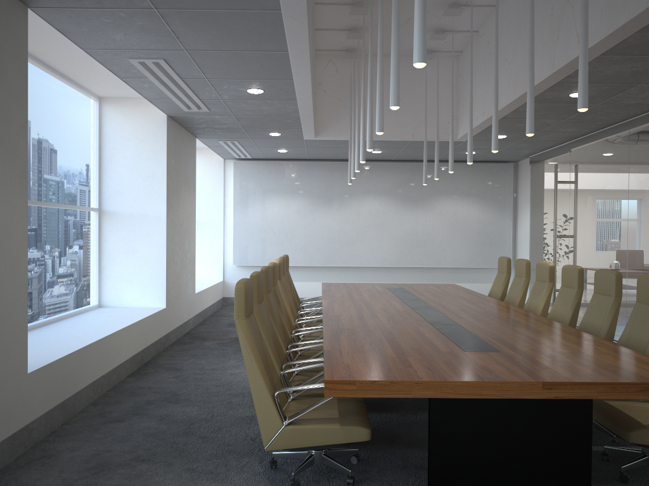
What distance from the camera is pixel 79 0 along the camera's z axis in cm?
429

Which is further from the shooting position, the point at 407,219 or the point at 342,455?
the point at 407,219

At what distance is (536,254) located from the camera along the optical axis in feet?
39.7

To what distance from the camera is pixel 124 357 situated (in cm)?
669

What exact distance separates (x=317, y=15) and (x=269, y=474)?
6.65 metres

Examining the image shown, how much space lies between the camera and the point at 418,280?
13509 millimetres

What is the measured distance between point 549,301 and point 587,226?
339cm

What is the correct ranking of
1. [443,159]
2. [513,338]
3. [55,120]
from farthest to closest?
[443,159]
[55,120]
[513,338]

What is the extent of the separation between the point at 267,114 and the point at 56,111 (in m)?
2.82

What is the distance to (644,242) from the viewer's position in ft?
26.5

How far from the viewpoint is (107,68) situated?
6.04 metres

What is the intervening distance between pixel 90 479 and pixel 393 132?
786cm

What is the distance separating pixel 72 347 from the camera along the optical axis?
549 cm

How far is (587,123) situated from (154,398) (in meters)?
7.40

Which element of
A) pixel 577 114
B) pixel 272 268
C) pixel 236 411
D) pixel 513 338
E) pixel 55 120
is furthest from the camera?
pixel 577 114

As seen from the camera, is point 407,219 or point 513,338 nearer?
point 513,338

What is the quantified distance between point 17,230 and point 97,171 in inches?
170

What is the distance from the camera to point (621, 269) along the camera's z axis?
8.68 metres

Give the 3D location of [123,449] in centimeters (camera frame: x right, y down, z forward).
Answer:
(-161, 165, 449)

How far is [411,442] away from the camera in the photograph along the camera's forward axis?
469 cm

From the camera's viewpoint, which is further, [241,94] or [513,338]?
[241,94]

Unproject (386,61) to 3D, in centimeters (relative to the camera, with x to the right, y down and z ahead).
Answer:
(113, -331, 1023)

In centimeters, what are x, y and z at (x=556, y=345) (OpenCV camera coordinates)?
(178, 79, 431)
